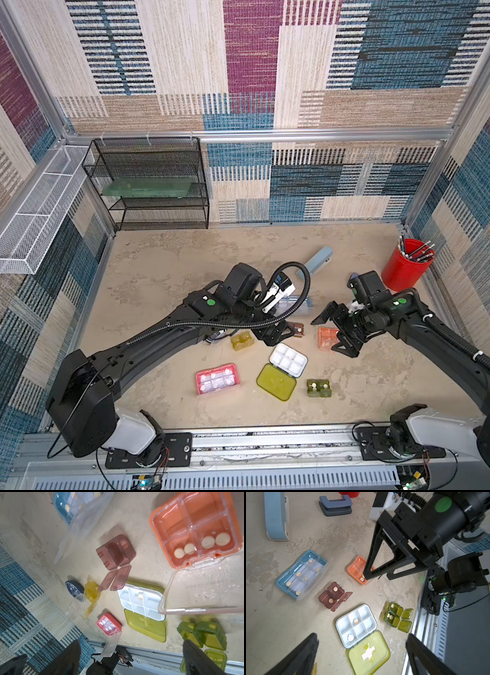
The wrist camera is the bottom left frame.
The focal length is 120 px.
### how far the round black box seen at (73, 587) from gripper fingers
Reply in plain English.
The gap between the jaw tips and the round black box seen at (73, 587) is about 30.8 cm.

